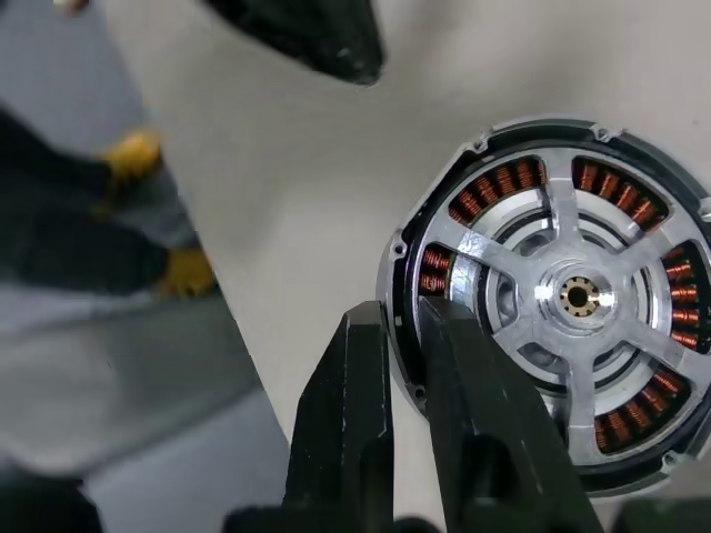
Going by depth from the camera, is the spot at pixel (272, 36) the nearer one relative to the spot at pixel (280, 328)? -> yes
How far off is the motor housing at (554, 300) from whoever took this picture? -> around 0.096 metres
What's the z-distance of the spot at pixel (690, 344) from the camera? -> around 0.095 metres
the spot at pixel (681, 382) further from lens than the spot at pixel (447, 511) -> yes
